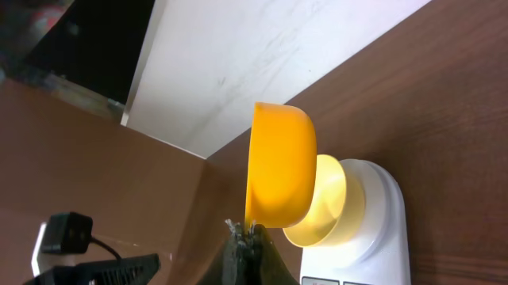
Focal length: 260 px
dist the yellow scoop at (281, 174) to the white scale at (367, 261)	10.0 inches.
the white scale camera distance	11.4 inches.
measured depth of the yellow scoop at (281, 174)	4.0 inches.
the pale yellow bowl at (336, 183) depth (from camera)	13.9 inches.
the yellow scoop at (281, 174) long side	2.1 inches.
